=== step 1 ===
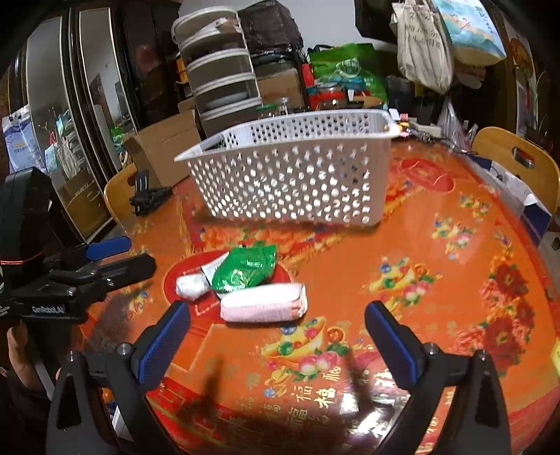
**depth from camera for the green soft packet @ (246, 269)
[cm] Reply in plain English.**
Along the camera's viewing axis, the green soft packet @ (246, 269) is 23.5 cm out.

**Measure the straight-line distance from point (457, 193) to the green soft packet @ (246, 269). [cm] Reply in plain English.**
The actual distance between point (457, 193) and the green soft packet @ (246, 269) is close to 37.6 cm.

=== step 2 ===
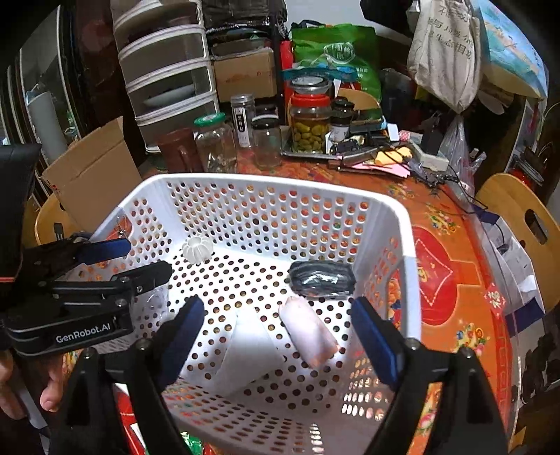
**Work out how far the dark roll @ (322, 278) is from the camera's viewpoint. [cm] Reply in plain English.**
The estimated depth of the dark roll @ (322, 278) from the camera is 21.9 cm.

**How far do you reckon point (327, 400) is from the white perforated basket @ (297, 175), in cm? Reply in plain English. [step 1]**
Point (327, 400) and the white perforated basket @ (297, 175) sit about 21.9 cm from each other.

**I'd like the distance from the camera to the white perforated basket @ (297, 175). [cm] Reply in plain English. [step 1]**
The distance from the camera to the white perforated basket @ (297, 175) comes out to 23.0 cm.

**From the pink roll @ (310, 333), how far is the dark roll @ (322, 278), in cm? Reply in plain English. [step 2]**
Straight-line distance, the pink roll @ (310, 333) to the dark roll @ (322, 278): 5.8 cm.

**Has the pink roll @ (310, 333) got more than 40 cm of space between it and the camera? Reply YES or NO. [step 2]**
NO

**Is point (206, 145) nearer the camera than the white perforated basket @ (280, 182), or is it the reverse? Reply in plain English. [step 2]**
Point (206, 145) and the white perforated basket @ (280, 182) differ in depth, and the closer of them is the white perforated basket @ (280, 182).

